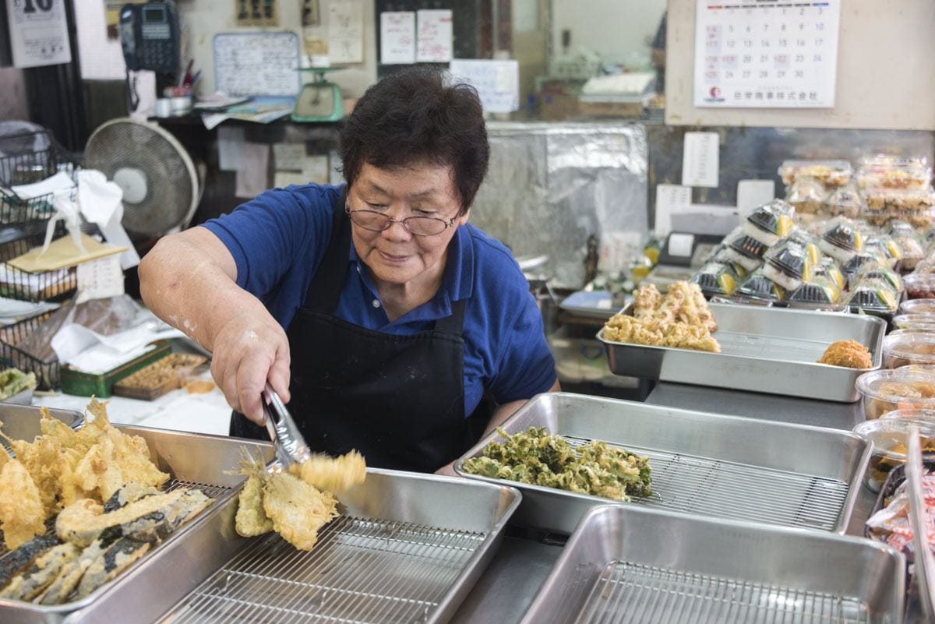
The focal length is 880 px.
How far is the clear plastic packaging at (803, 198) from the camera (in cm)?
349.6
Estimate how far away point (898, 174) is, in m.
3.531
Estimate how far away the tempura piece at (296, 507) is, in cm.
151.9
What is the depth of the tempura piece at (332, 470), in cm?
158.2
